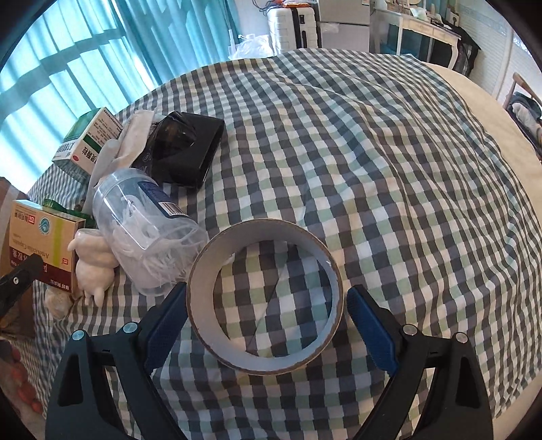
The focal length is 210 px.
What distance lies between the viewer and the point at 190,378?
0.333 feet

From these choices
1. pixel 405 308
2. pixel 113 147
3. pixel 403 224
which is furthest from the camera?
pixel 113 147

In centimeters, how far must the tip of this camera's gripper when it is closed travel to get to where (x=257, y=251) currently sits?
2.3

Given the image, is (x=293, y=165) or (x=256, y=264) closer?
(x=256, y=264)

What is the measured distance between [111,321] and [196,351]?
3.75 inches

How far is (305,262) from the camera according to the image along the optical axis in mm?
122

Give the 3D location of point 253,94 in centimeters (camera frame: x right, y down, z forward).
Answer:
(-2.0, -15.8, 21.4)

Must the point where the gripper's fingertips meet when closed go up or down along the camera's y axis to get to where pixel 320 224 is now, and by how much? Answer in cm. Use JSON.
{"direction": "up", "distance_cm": 3.8}

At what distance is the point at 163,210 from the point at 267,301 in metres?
0.08

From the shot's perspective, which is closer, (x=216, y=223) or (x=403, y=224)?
(x=403, y=224)

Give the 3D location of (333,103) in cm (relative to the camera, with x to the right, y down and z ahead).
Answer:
(6.5, -12.6, 18.1)

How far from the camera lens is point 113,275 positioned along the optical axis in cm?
14.3

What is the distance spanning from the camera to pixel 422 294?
9.9 cm

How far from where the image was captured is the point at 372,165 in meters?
0.14

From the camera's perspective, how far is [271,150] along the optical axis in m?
0.17

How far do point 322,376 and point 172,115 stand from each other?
21.6cm

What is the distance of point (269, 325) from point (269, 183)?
0.10 metres

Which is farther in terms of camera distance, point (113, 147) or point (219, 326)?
point (113, 147)

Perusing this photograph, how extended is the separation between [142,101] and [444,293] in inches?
17.15

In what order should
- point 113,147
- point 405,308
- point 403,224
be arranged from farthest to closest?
point 113,147, point 403,224, point 405,308

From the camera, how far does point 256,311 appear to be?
11.7 centimetres

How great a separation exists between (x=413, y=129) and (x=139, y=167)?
0.26 metres

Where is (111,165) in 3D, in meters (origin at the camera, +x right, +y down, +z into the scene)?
(-0.151, -0.059, 0.150)

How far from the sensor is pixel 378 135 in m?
0.15

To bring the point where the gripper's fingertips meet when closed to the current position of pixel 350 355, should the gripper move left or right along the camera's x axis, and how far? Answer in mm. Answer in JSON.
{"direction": "right", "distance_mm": 44}

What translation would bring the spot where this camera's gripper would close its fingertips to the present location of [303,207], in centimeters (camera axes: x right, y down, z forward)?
(2.1, -5.0, 1.2)

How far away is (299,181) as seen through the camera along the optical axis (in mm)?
152
